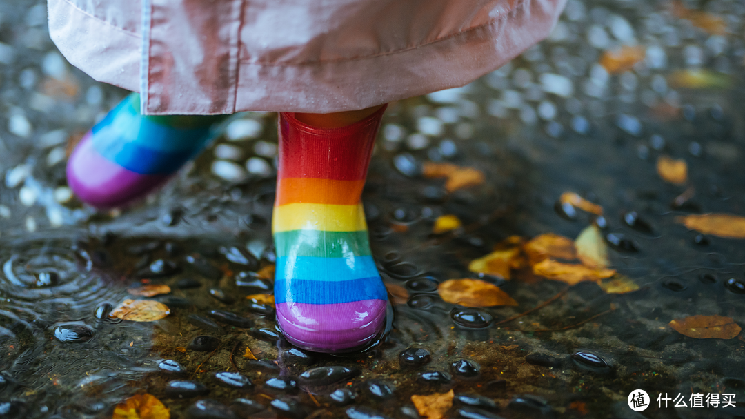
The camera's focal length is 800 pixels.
What's the distance between the fallen leaf at pixel (570, 271) and the rainbow rain boot at pixel (325, 238)? Roughly is fine.
22 centimeters

Distance of the rainbow rain boot at pixel (325, 238) from the lens? Roughly is fine.
63 centimeters

Give me the direct distance from the yellow leaf at pixel (474, 293) to point (224, 29). Roughly is fine.
30 centimeters

What depth does the camera see point (241, 309) at? Roughly is fine.
65 centimeters

distance from camera to the yellow leaf at pixel (474, 293)? Roughly is fine.
67 centimeters

